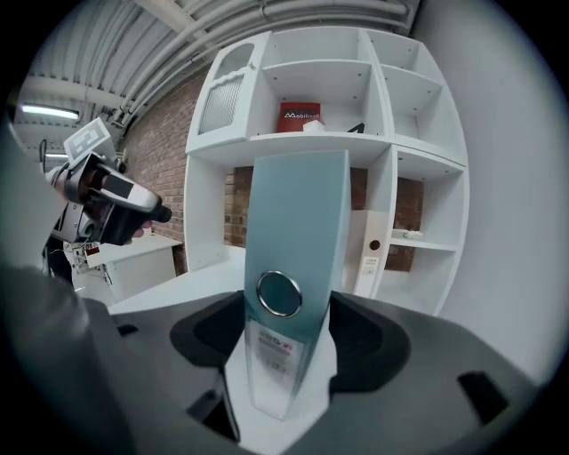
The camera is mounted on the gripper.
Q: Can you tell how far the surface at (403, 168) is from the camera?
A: Roughly 0.354 m
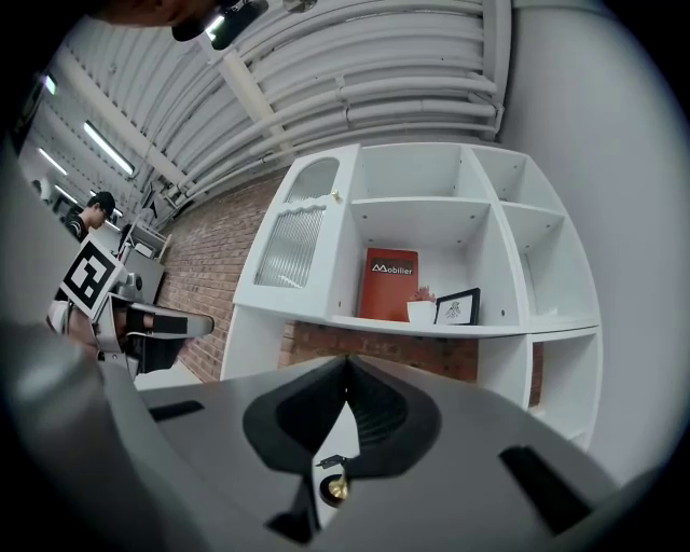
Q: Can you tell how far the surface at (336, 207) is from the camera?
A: Roughly 0.421 m
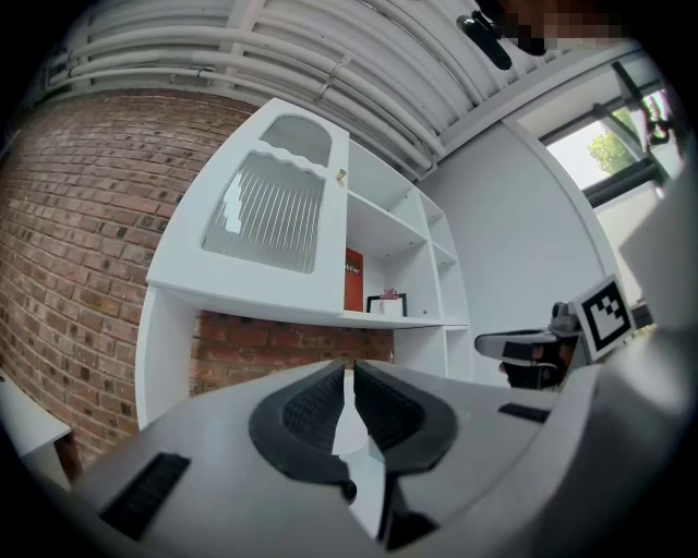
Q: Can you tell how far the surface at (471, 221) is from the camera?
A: Roughly 1.002 m
